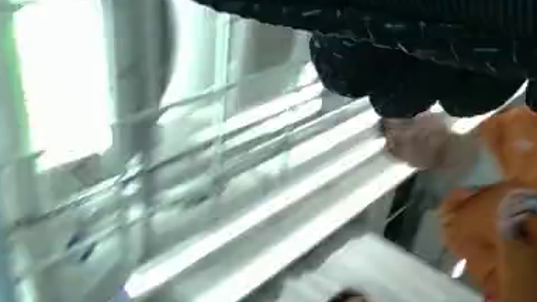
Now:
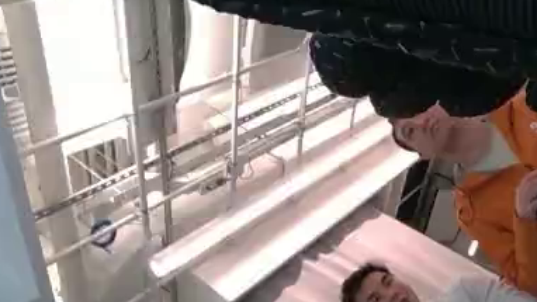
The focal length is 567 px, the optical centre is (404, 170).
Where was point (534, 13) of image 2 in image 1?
on the gripper
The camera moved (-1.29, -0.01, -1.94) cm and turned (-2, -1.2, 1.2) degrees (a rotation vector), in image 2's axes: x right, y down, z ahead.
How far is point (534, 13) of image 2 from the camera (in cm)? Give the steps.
In image 1: it moves with the camera, so can't triangulate
Depth by eye ≈ 6.5 cm
